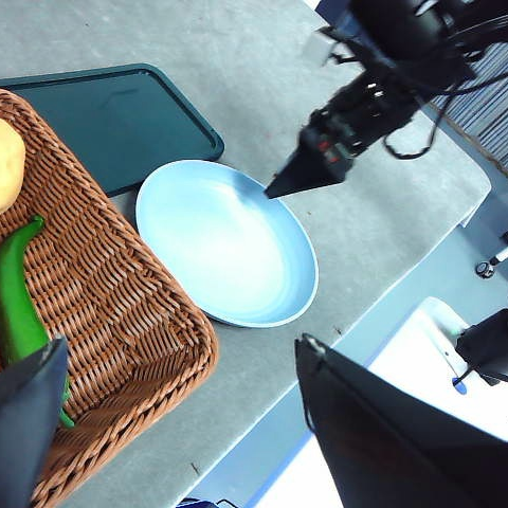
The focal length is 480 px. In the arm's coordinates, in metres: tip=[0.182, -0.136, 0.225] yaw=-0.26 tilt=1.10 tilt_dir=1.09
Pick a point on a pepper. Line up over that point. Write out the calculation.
Pepper: pixel (20, 313)
Spot straight below the gripper: (69, 490)
Gap right in the image ≈ -0.043 m
Gap up in the image ≈ 0.106 m
Image right, in the arm's axes = (cos(yaw), sin(yaw)) = (cos(-0.26), sin(-0.26)) = (0.966, -0.257)
Image up, in the arm's axes = (-sin(yaw), cos(yaw)) = (0.257, 0.966)
Move = gap right * image right + gap up * image up = -0.043 * (0.966, -0.257) + 0.106 * (0.257, 0.966) = (-0.014, 0.113) m
Target = tip + move = (0.182, -0.136) + (-0.014, 0.113) = (0.168, -0.023) m
Length of the move = sqrt((-0.014)^2 + 0.113^2) = 0.114 m
Lined up already (within 0.02 m)? 0.114 >= 0.02, so no
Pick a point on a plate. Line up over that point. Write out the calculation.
Plate: pixel (260, 301)
Spot straight below the gripper: (69, 490)
Gap right in the image ≈ 0.171 m
Gap up in the image ≈ 0.200 m
Image right, in the arm's axes = (cos(yaw), sin(yaw)) = (cos(-0.26), sin(-0.26)) = (0.966, -0.257)
Image up, in the arm's axes = (-sin(yaw), cos(yaw)) = (0.257, 0.966)
Move = gap right * image right + gap up * image up = 0.171 * (0.966, -0.257) + 0.200 * (0.257, 0.966) = (0.217, 0.149) m
Target = tip + move = (0.182, -0.136) + (0.217, 0.149) = (0.399, 0.013) m
Length of the move = sqrt(0.217^2 + 0.149^2) = 0.263 m
Lined up already (within 0.02 m)? 0.263 >= 0.02, so no
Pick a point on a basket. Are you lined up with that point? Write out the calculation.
Basket: pixel (123, 307)
Spot straight below the gripper: (69, 490)
Gap right in the image ≈ 0.028 m
Gap up in the image ≈ 0.138 m
Image right, in the arm's axes = (cos(yaw), sin(yaw)) = (cos(-0.26), sin(-0.26)) = (0.966, -0.257)
Image up, in the arm's axes = (-sin(yaw), cos(yaw)) = (0.257, 0.966)
Move = gap right * image right + gap up * image up = 0.028 * (0.966, -0.257) + 0.138 * (0.257, 0.966) = (0.063, 0.126) m
Target = tip + move = (0.182, -0.136) + (0.063, 0.126) = (0.245, -0.010) m
Length of the move = sqrt(0.063^2 + 0.126^2) = 0.141 m
Lined up (within 0.02 m)? 0.141 >= 0.02, so no
